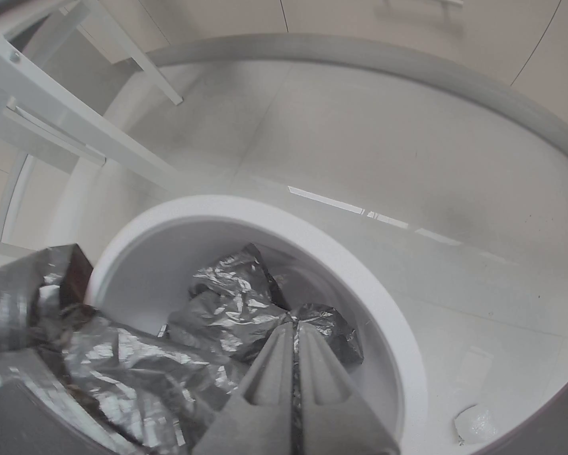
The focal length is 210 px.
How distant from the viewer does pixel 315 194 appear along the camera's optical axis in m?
0.351

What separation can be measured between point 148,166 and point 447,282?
469mm

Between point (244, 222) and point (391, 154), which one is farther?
point (391, 154)

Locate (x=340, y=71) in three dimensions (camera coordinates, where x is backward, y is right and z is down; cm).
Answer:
(-40.2, 13.2, -36.8)

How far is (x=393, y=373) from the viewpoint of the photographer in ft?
0.234

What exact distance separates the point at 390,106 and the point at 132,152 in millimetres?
457

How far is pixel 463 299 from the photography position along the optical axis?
0.847 feet

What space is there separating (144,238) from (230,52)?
642 mm

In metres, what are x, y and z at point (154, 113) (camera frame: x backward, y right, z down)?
(-0.523, -0.405, -0.345)

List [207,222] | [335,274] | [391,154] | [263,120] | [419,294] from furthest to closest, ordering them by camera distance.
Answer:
[263,120]
[391,154]
[419,294]
[207,222]
[335,274]

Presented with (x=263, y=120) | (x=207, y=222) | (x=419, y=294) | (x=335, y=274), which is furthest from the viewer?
(x=263, y=120)

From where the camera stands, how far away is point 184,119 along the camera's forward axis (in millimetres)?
478

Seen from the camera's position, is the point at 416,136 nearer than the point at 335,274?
No

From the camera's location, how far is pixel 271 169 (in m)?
0.382

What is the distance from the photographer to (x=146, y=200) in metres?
0.443

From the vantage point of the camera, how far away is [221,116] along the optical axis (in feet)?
1.465

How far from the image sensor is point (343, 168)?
0.350 m

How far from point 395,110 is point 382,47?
0.131m

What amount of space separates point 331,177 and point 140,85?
2.766 feet

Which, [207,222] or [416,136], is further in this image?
[416,136]

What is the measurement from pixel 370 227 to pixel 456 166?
211mm

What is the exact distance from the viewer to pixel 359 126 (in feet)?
1.184

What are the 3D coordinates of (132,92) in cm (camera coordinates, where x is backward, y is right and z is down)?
(-60.6, -60.6, -52.2)
